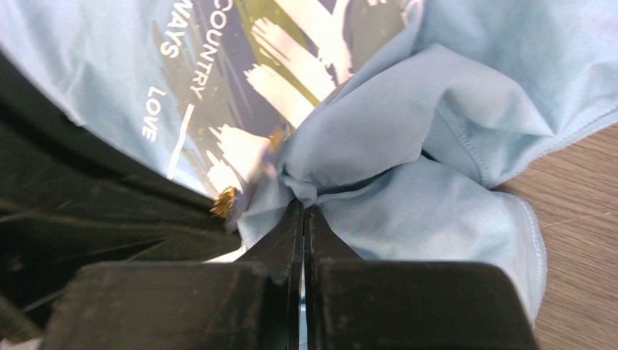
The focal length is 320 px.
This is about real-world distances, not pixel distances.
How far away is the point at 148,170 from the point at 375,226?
10.6cm

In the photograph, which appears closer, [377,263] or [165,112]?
[377,263]

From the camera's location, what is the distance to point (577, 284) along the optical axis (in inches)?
7.51

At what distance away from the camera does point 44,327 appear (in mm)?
109

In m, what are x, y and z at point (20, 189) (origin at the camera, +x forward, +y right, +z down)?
(0.076, -0.071, 0.003)

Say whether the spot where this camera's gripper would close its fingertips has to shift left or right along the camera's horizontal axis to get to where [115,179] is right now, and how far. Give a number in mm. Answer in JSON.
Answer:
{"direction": "left", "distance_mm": 65}

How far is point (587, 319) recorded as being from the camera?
19.4 centimetres

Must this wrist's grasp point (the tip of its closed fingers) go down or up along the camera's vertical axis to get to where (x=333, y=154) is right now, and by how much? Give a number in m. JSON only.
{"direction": "up", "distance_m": 0.026}

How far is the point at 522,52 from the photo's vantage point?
0.157 m

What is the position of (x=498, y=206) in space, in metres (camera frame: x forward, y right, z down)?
(0.166, 0.100, 0.016)

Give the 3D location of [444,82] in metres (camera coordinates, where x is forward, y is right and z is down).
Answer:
(0.145, 0.062, -0.043)

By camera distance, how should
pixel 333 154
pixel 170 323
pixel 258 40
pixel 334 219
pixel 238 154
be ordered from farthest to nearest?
pixel 238 154 > pixel 258 40 > pixel 334 219 > pixel 333 154 > pixel 170 323

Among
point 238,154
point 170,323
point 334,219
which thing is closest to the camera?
point 170,323

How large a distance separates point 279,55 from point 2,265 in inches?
6.93

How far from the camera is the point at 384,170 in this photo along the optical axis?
0.152m

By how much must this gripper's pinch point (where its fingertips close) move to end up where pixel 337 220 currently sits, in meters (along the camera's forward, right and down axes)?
(0.006, 0.016, 0.005)

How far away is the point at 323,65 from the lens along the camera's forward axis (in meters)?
0.205

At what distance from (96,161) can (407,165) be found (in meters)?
0.136

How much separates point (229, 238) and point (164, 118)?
15.1 cm

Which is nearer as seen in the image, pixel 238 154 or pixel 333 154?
pixel 333 154

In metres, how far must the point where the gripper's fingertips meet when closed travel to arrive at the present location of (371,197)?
0.036

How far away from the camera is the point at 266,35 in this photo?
0.696 ft

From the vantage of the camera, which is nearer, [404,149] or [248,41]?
[404,149]

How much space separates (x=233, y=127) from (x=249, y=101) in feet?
0.076

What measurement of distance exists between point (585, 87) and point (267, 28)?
0.180 meters

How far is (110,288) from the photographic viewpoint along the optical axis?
0.107 feet

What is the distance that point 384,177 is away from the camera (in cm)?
16.2
